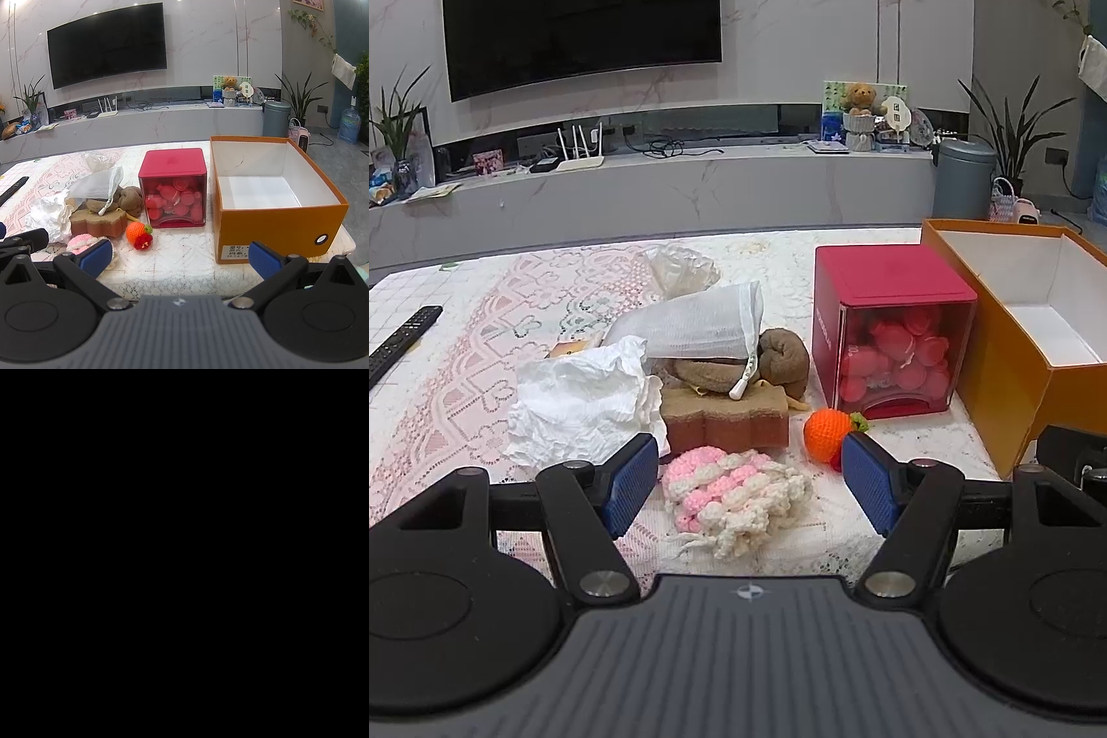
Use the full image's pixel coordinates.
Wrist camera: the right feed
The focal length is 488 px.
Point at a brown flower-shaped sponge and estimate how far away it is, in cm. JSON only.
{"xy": [725, 419], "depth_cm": 34.6}
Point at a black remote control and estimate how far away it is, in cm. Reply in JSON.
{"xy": [386, 354], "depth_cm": 47.9}
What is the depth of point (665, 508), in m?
0.33
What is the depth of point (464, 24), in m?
1.45
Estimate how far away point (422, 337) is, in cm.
53.2
